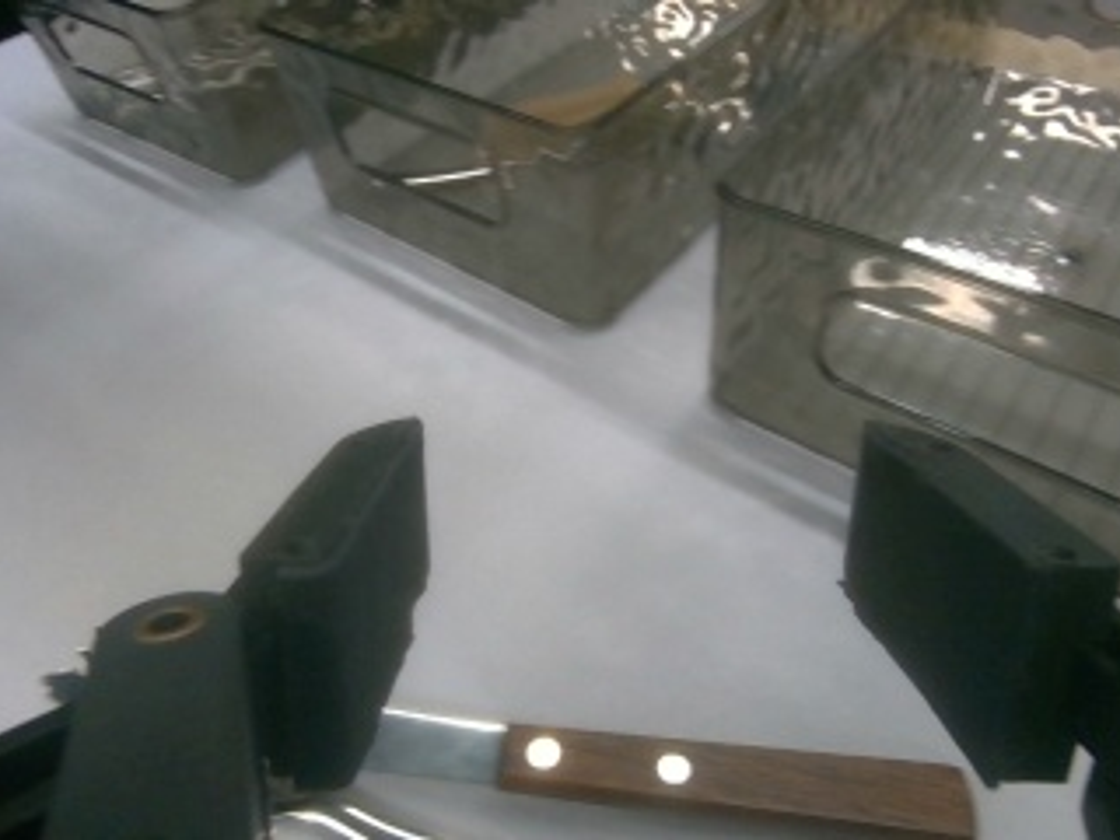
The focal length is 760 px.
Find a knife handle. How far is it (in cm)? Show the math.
Location: (887, 796)
Edges: (500, 757), (971, 804)
Apparent span = √((971 - 500)² + (804 - 757)²) = 473 px
True span ≈ 9.6 cm
Depth = focal length · true span / apparent span = 760 · 9.6 / 473 = 15.4 cm
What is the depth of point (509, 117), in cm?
21.4
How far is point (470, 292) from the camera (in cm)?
28.5
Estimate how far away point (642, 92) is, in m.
0.219
